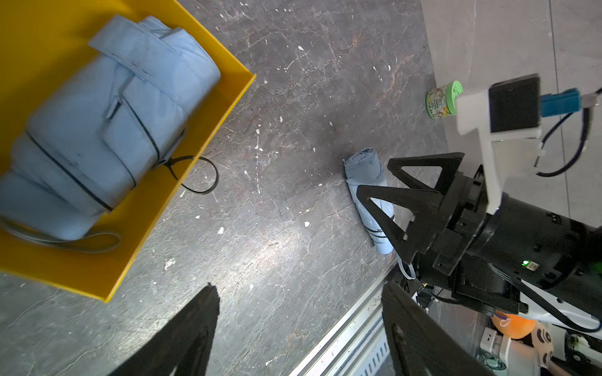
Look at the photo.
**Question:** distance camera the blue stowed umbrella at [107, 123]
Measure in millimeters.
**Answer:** 141 mm

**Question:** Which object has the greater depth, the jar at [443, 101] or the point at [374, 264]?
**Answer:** The jar at [443, 101]

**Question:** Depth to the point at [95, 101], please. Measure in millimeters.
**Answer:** 139 mm

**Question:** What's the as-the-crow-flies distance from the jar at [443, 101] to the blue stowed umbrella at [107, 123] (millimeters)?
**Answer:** 554 mm

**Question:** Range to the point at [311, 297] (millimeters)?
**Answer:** 290 mm

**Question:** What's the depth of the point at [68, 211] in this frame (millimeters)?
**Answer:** 140 mm

